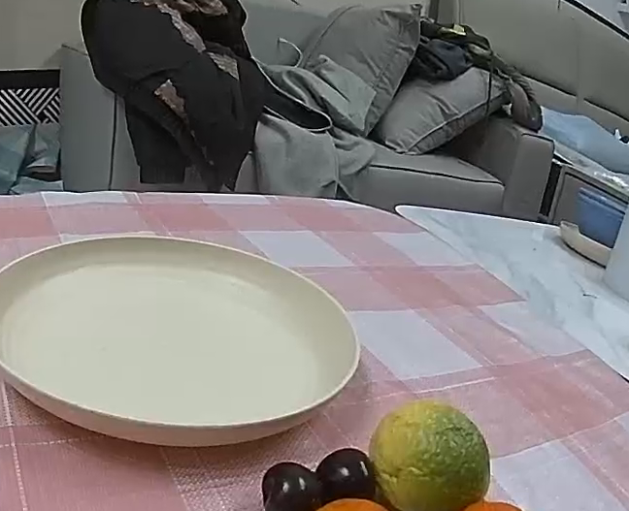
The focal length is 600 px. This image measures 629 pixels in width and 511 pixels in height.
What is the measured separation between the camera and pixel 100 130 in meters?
1.393

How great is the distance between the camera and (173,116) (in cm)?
119.0

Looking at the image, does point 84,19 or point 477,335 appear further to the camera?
point 84,19

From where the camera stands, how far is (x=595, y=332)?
0.887m

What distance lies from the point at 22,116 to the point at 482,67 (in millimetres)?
1706

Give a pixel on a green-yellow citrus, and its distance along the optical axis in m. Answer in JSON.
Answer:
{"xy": [430, 460], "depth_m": 0.243}

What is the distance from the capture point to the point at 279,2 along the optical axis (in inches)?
97.62

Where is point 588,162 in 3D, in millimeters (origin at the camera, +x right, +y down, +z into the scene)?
(1079, -391, 2120)

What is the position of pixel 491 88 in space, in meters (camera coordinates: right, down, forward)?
(0.659, -0.601, 2.023)

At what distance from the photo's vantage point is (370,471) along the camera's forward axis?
0.256 metres

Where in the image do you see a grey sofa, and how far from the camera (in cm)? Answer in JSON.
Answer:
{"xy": [433, 152], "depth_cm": 213.1}

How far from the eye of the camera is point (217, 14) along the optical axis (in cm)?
151.5

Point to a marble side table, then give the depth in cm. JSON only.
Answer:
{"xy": [579, 288], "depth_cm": 108.5}

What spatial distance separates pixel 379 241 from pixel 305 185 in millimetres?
986

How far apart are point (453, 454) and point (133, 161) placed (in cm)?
116.8

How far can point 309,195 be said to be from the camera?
1.615 meters

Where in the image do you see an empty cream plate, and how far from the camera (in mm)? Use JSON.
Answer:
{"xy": [166, 336], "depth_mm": 356}

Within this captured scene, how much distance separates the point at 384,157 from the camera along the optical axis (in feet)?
6.061

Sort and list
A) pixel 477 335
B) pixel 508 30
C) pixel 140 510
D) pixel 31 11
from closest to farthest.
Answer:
pixel 140 510
pixel 477 335
pixel 31 11
pixel 508 30

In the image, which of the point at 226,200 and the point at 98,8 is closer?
the point at 226,200

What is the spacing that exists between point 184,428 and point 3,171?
6.409 ft
